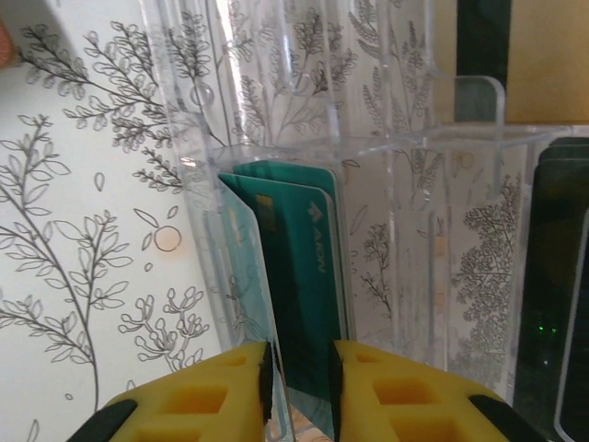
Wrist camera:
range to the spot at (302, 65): 126 millimetres.
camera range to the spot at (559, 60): 71 millimetres.
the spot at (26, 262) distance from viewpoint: 108 millimetres.
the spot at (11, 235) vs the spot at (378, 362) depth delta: 29 millimetres.
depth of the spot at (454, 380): 68 millimetres.
